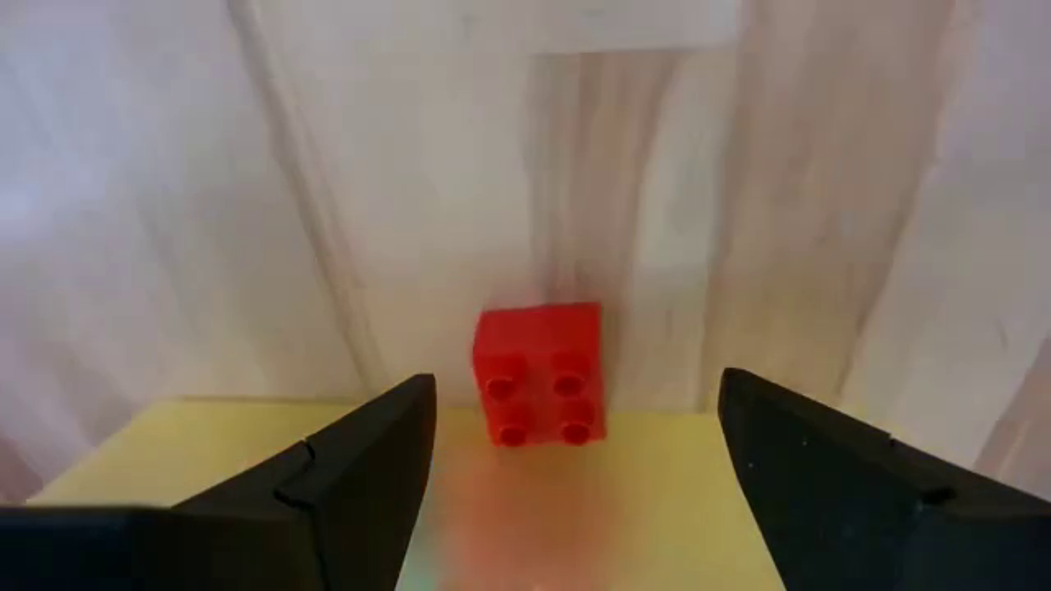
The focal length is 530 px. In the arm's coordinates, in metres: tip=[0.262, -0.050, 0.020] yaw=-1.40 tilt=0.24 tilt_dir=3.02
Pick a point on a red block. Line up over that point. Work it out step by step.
Red block: at (537, 343)
Spot straight below the gripper: (579, 346)
Gap right in the image ≈ -0.009 m
Gap up in the image ≈ -0.001 m
Image right, in the arm's axes = (cos(yaw), sin(yaw)) = (cos(-1.40), sin(-1.40)) = (0.170, -0.985)
Image up, in the arm's axes = (-sin(yaw), cos(yaw)) = (0.985, 0.170)
Move = gap right × image right + gap up × image up = -0.009 × (0.170, -0.985) + (-0.001) × (0.985, 0.170) = (-0.003, 0.009) m
New position = tip + move = (0.262, -0.050) + (-0.003, 0.009) = (0.259, -0.041) m
Length of the move = √((-0.003)² + 0.009²) = 0.009 m
Lined up already (within 0.02 m)? 0.009 < 0.02, so yes
